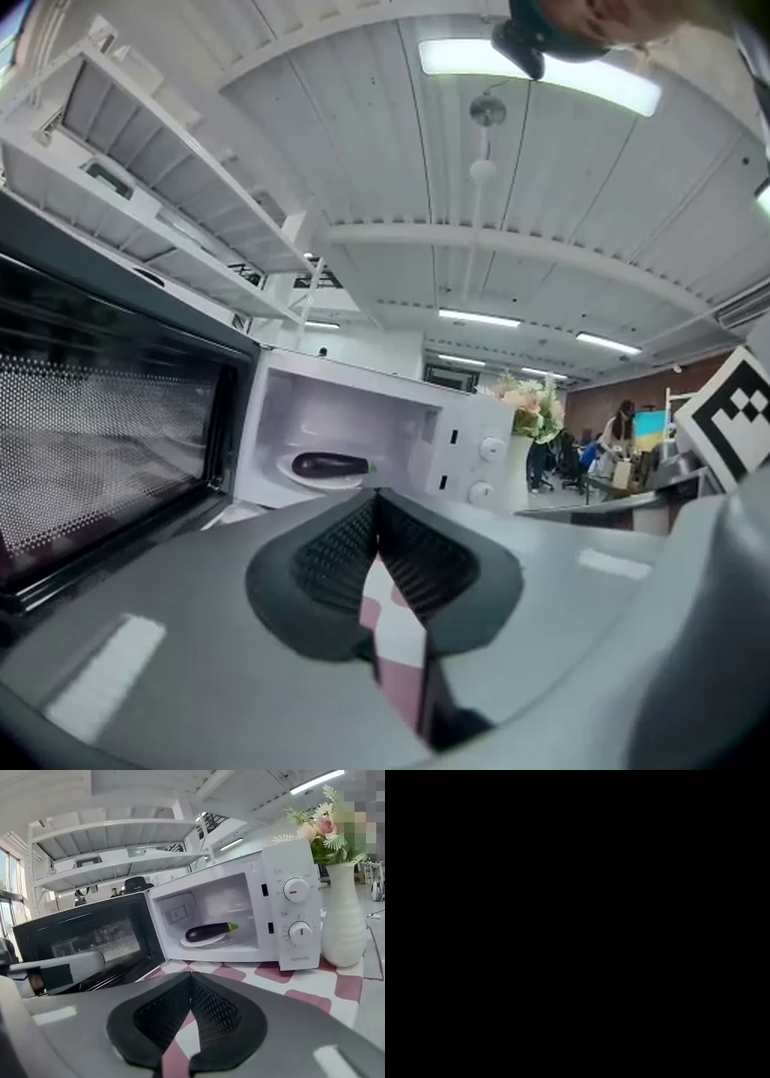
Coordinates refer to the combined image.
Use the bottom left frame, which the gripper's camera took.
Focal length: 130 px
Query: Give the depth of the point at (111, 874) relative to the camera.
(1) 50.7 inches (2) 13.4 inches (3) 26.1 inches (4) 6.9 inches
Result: (1) 50.7 inches
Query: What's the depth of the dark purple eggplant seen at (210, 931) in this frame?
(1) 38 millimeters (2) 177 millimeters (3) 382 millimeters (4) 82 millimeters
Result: (3) 382 millimeters
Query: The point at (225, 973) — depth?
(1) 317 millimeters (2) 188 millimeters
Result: (1) 317 millimeters
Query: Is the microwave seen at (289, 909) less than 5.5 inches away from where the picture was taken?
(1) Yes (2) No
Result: (2) No
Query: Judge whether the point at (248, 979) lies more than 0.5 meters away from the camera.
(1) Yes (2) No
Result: (2) No
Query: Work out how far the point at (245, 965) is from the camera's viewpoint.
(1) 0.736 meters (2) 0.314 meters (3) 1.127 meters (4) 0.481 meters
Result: (2) 0.314 meters
